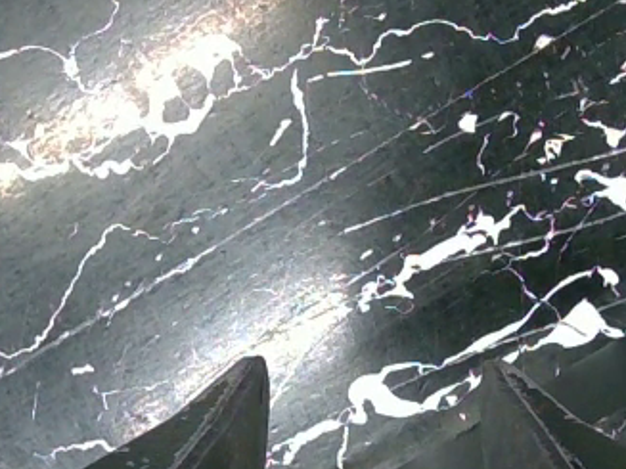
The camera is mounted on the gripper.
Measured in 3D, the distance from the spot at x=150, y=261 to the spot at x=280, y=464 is 88 millimeters.
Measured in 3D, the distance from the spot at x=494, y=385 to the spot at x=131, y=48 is 194 millimeters.
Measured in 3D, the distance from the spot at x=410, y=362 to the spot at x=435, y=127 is 83 millimeters.
